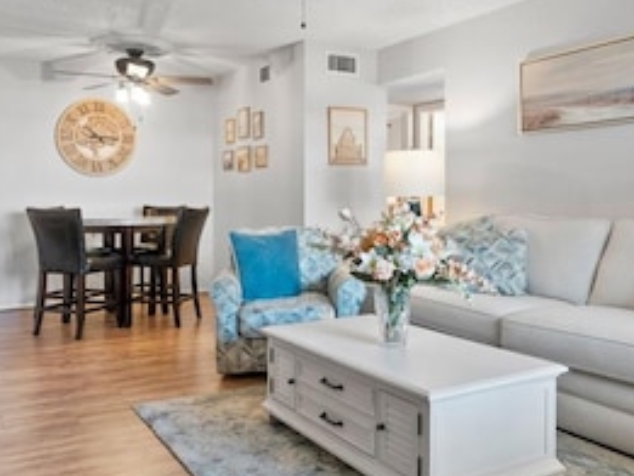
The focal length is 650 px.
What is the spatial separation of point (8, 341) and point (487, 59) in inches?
162

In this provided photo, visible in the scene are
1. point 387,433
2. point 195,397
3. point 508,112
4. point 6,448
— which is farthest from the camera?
point 508,112

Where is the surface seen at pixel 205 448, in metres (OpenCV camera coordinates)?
(-0.47, 0.89, 2.75)

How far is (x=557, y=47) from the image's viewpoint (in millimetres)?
4208

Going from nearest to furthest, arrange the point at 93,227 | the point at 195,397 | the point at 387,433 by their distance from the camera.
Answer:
the point at 387,433
the point at 195,397
the point at 93,227

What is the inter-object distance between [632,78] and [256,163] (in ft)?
12.1

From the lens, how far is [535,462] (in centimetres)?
235

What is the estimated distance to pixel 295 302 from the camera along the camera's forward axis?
3.90 meters

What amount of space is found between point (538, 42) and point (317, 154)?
2.09m

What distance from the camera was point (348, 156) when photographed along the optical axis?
587 cm

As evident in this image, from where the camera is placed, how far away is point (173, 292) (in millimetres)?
5474

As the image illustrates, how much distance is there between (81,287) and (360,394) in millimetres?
3170

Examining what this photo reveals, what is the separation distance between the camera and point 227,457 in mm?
2647

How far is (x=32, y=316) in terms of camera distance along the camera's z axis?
5.92 meters

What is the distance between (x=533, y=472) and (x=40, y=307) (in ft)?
13.5

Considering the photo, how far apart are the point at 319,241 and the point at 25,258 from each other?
3657 mm

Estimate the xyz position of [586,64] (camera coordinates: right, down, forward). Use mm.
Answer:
(1659, -1068, 3995)

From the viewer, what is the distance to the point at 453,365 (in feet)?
7.76

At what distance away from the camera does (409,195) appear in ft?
16.4

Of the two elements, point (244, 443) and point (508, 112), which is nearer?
point (244, 443)

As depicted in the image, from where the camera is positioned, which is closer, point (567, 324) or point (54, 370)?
point (567, 324)

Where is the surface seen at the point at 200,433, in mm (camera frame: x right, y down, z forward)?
(-521, 875, 2916)

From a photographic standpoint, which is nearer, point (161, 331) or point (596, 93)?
point (596, 93)
